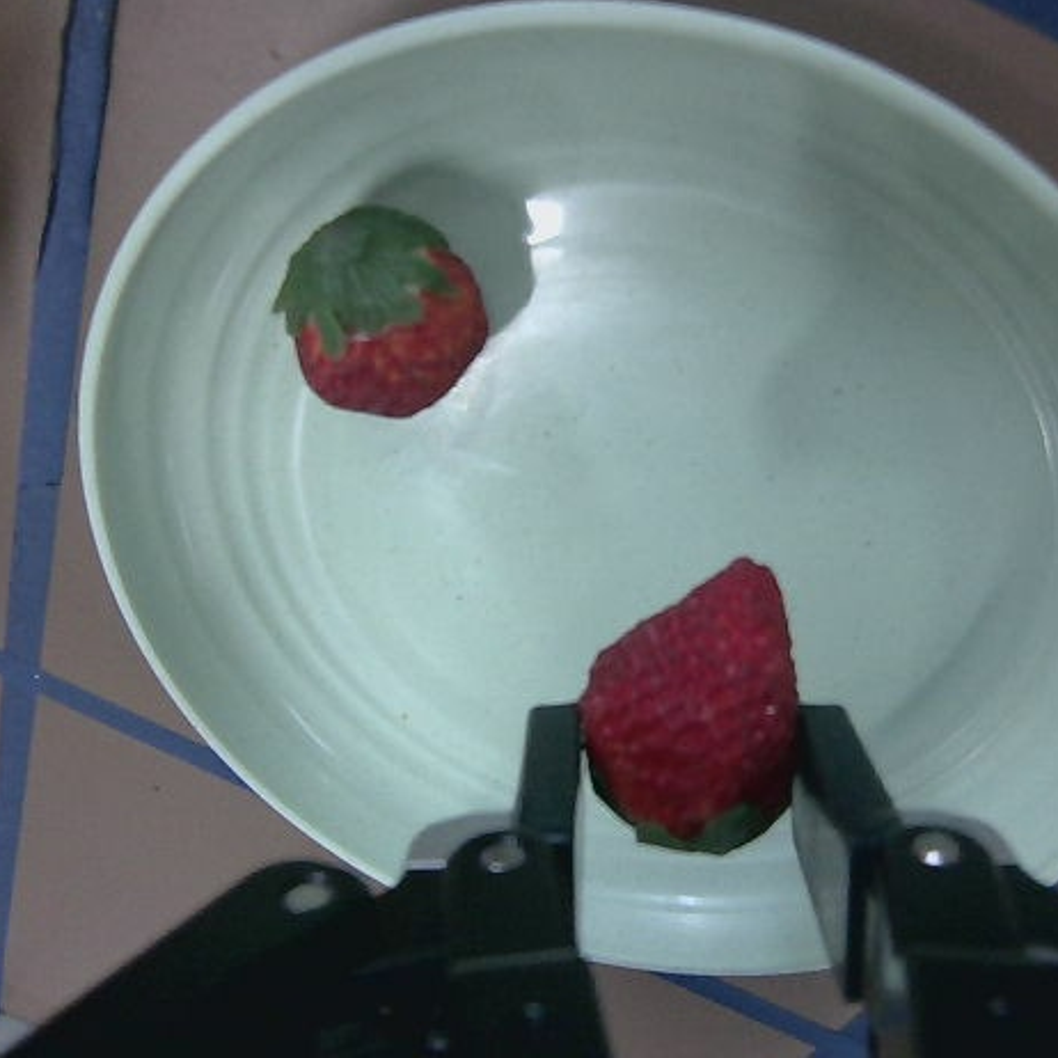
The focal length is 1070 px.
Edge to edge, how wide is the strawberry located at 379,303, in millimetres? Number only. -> 31
